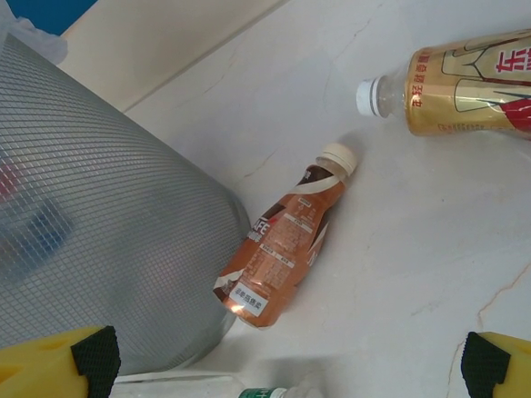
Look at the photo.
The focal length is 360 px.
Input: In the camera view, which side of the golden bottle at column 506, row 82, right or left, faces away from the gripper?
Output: right
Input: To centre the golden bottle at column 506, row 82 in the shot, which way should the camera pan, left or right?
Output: right
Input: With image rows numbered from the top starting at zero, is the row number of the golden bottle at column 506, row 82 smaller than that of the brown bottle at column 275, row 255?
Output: yes
